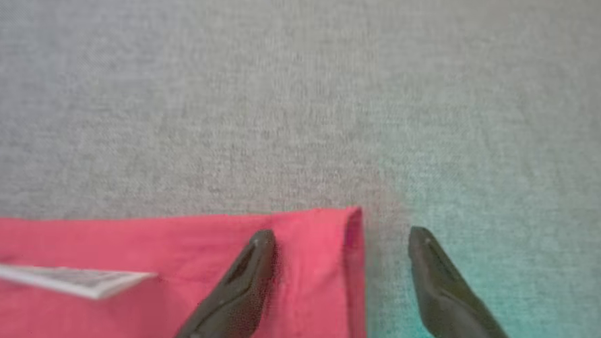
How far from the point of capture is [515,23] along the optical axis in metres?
0.155

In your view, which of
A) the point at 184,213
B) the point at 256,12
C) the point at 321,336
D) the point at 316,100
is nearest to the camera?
the point at 321,336

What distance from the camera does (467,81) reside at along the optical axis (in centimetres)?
13.5

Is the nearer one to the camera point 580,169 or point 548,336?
point 548,336

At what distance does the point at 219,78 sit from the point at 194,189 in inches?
1.88

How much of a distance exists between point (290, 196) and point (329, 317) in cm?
4.1

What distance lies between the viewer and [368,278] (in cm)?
9.8

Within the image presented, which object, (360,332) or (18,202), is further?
(18,202)

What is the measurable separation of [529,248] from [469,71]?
0.077m

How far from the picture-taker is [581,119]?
0.126m

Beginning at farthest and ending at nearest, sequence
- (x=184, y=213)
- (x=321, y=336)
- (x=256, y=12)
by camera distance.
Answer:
(x=256, y=12), (x=184, y=213), (x=321, y=336)

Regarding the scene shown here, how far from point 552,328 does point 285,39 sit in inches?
5.69

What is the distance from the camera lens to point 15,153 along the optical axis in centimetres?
12.3

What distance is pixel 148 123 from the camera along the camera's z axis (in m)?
0.127

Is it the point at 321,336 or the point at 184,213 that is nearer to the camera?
the point at 321,336

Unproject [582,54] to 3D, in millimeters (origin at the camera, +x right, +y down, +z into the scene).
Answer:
(130, -53, 145)

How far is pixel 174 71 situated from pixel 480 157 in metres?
0.121

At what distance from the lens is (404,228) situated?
105mm

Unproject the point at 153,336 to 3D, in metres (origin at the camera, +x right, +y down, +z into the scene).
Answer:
(-0.041, 0.047, 0.092)

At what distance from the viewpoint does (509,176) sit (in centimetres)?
11.4

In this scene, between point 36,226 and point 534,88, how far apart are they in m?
0.189

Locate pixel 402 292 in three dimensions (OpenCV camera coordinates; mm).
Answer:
(31, 38, 96)

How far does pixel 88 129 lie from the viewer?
12.6 centimetres
